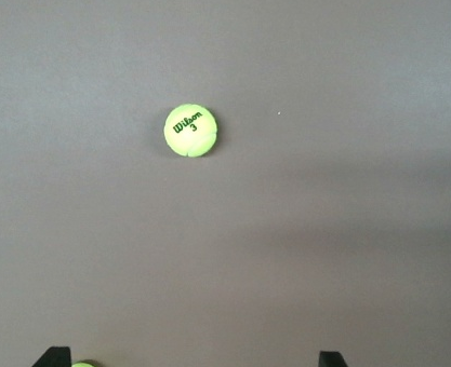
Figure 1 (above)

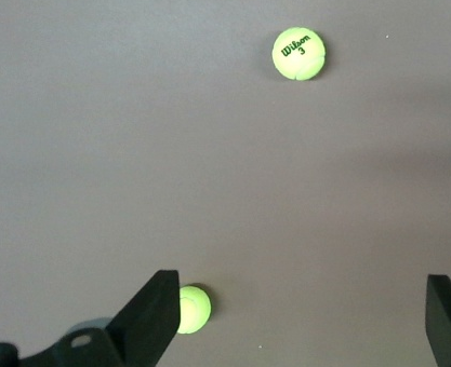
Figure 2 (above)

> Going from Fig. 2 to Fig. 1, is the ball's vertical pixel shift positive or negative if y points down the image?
Positive.
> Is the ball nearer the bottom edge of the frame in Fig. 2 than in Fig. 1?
No.
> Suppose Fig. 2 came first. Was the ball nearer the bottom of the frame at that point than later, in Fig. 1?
No.
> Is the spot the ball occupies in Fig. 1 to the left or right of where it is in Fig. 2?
Left.
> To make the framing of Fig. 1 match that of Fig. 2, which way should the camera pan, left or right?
Left.
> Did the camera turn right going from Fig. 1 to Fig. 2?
No.
